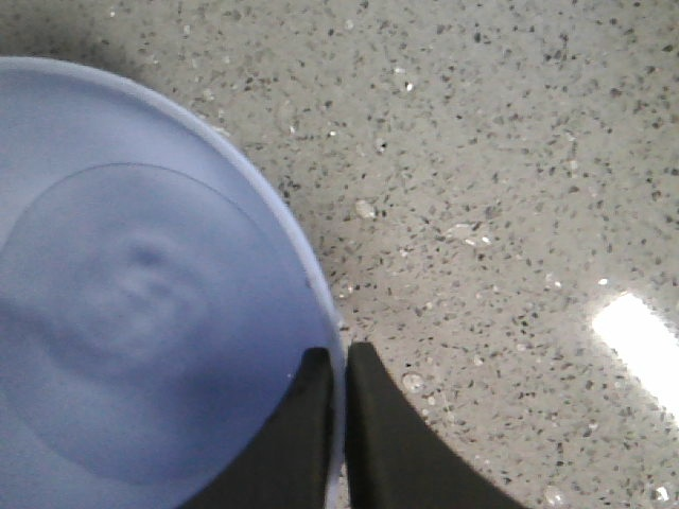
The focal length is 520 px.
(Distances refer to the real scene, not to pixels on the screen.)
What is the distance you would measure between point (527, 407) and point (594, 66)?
0.119 m

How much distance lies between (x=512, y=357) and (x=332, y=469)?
0.334 feet

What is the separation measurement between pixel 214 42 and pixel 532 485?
19.2cm

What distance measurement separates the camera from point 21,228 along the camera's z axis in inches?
7.13

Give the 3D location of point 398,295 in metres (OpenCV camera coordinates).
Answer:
(0.020, 0.019, 0.186)

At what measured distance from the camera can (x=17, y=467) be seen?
172 millimetres

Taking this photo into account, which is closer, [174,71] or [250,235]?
[250,235]

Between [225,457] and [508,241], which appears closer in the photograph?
[225,457]

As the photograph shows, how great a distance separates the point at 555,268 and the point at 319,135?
95 mm

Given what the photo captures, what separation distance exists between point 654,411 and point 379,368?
0.424 ft

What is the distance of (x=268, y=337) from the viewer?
167mm

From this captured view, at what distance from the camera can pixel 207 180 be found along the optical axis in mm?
160

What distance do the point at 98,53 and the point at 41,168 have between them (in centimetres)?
4.9

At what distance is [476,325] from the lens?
183mm

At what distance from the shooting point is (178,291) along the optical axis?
183 mm

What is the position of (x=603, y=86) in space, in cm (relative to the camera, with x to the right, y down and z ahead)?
(8.7, -5.3, 17.6)

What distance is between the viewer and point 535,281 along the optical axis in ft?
0.591

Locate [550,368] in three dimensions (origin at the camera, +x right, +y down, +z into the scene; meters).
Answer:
(0.071, 0.043, 0.181)

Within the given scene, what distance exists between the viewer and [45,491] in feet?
0.554

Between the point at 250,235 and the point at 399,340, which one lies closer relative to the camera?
the point at 250,235

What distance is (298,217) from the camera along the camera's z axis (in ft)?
0.617
